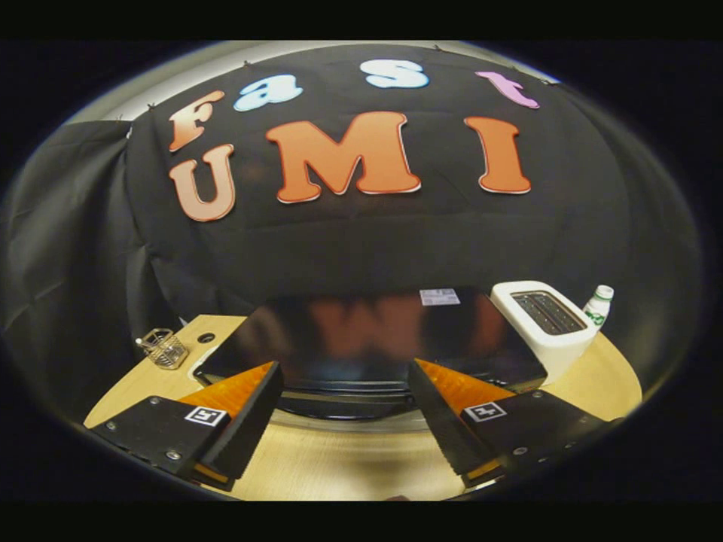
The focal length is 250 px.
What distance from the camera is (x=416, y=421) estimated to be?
10.80 inches

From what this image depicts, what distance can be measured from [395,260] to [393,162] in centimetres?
26.8

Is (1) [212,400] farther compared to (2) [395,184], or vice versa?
(2) [395,184]

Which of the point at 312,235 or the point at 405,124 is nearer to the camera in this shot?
the point at 405,124

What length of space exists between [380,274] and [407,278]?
70mm

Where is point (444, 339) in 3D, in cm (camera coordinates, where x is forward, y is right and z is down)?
(24.6, 9.1, 8.3)

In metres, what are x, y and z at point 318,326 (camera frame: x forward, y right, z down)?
(0.301, -0.054, 0.080)

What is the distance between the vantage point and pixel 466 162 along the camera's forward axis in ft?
1.519

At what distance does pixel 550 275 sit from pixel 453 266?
31.2 centimetres

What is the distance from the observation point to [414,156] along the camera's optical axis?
472 millimetres

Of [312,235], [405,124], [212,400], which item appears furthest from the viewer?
[312,235]

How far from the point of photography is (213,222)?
63.5 cm

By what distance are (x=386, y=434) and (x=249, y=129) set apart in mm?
769

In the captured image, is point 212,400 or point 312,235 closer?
point 212,400

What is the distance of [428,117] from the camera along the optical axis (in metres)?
0.420

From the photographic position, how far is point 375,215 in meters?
0.554

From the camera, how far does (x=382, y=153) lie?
0.476 meters

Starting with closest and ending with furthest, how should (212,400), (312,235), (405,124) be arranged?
(212,400)
(405,124)
(312,235)

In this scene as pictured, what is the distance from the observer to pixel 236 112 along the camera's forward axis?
1.477 feet

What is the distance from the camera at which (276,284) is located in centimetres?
70.3

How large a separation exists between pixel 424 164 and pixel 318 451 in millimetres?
628

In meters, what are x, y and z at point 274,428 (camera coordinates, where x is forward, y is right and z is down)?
(0.291, -0.131, 0.281)

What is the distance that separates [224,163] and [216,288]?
50.1 cm
